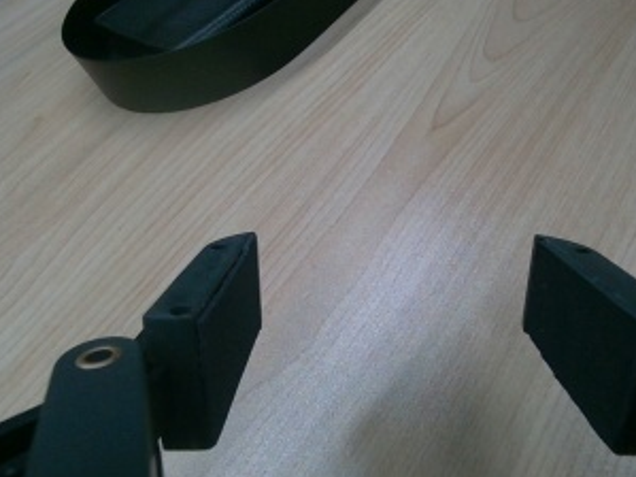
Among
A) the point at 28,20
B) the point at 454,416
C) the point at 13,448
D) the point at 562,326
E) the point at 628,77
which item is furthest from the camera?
the point at 28,20

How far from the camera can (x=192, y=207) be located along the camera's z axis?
7.68 inches

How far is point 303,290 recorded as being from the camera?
155mm

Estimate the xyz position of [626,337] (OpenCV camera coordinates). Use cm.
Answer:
(4.7, 1.5, 6.6)

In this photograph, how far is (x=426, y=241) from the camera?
0.498 feet

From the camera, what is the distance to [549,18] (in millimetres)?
200

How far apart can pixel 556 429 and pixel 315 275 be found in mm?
83

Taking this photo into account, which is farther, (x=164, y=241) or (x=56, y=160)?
(x=56, y=160)

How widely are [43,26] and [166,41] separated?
190 mm

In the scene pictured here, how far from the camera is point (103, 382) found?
6.3 centimetres

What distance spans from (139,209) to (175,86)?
6.7cm

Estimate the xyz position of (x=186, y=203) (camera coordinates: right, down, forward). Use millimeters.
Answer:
(-55, -15, 198)

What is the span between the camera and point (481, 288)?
0.448 feet

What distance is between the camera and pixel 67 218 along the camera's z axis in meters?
0.21

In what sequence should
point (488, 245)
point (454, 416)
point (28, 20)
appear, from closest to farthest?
point (454, 416) → point (488, 245) → point (28, 20)

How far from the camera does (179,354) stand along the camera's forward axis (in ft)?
0.23

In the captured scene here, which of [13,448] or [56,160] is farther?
[56,160]

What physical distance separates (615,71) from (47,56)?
1.132ft

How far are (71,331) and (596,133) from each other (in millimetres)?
204

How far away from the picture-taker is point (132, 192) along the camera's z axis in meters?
0.21

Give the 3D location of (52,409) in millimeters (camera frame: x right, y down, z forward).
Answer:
(-33, 21, 59)

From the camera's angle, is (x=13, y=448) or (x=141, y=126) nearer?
(x=13, y=448)

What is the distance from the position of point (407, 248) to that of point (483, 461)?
0.07m
